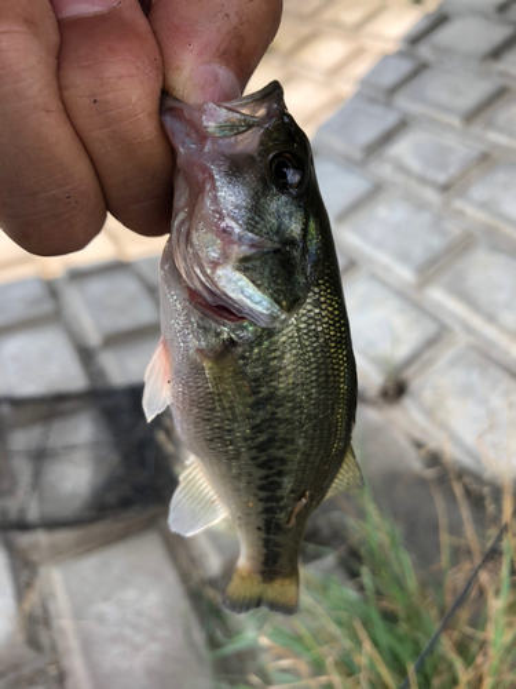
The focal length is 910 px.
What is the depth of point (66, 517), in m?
1.00
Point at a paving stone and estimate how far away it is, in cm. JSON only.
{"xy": [399, 234], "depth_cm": 131.7}
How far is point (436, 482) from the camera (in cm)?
103.8
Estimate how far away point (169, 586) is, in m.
0.96
